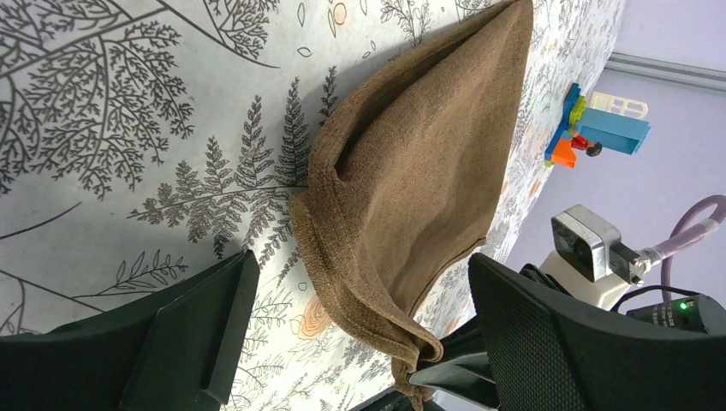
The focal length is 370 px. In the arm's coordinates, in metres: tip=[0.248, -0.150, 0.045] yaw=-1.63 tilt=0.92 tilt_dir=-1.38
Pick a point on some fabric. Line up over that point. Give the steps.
Fabric: pixel (394, 209)
Spot straight below the gripper: (356, 254)
Gap right in the picture: about 0.066 m
Gap up in the picture: about -0.030 m, after correcting for the viewing angle (in raw pixels, the point is above the landing spot)
Picture right, in the arm's axes = (cos(yaw), sin(yaw)) = (cos(-1.63), sin(-1.63)) = (-0.059, -0.998)
Picture up, in the arm's axes = (-sin(yaw), cos(yaw)) = (0.998, -0.059)
Move = gap right * picture right + gap up * picture up = 0.066 * (-0.059, -0.998) + (-0.030) * (0.998, -0.059) = (-0.034, -0.064) m
Goal = tip + move = (0.248, -0.150) + (-0.034, -0.064) = (0.214, -0.214) m
Distance to move = sqrt((-0.034)^2 + (-0.064)^2) = 0.072 m
Already lined up (within 0.02 m)? 0.072 >= 0.02, so no
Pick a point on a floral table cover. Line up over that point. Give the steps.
Floral table cover: pixel (169, 98)
Spot straight below the gripper: (356, 254)
Gap right in the picture: about -0.037 m
Gap up in the picture: about 0.069 m
Picture right, in the arm's axes = (cos(yaw), sin(yaw)) = (cos(-1.63), sin(-1.63)) = (-0.059, -0.998)
Picture up, in the arm's axes = (-sin(yaw), cos(yaw)) = (0.998, -0.059)
Move = gap right * picture right + gap up * picture up = -0.037 * (-0.059, -0.998) + 0.069 * (0.998, -0.059) = (0.071, 0.033) m
Goal = tip + move = (0.248, -0.150) + (0.071, 0.033) = (0.319, -0.117) m
Distance to move = sqrt(0.071^2 + 0.033^2) = 0.078 m
Already lined up (within 0.02 m)? 0.078 >= 0.02, so no
